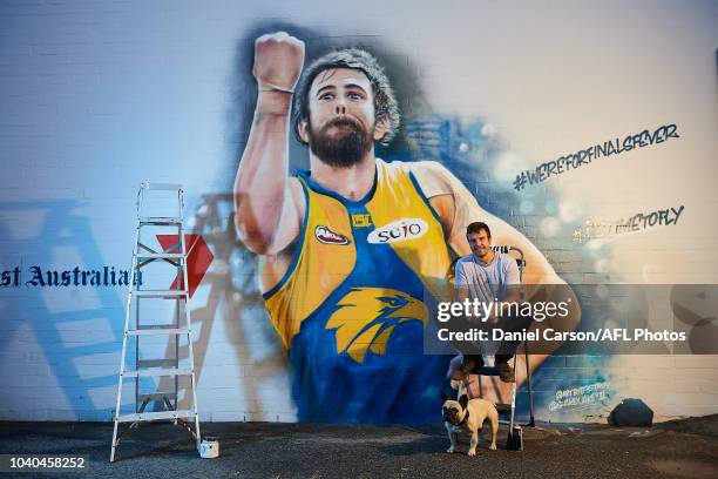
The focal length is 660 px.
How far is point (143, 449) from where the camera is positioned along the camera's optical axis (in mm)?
5422

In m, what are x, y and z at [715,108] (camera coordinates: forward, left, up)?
(6.40, -3.46, 1.27)

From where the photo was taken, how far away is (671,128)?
6.39 m

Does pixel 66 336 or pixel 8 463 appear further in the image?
pixel 66 336

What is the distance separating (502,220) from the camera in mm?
6395

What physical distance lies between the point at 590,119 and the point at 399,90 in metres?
1.88

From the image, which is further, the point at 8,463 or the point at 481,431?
the point at 481,431

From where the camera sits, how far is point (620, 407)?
6219mm

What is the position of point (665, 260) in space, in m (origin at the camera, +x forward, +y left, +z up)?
(6.34, -2.95, -0.20)

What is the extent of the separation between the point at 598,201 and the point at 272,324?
338 cm

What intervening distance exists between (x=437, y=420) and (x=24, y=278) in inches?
169

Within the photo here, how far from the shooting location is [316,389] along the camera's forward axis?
6.34 metres

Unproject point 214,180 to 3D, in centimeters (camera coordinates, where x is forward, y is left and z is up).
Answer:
(651, 143, 59)

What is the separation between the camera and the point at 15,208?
6586 millimetres

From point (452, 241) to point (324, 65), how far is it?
84.7 inches

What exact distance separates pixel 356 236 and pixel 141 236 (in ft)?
6.91

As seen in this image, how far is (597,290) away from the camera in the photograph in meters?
6.34

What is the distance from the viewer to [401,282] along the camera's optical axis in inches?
251

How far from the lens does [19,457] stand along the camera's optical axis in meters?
5.17

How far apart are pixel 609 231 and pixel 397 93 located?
2462 mm
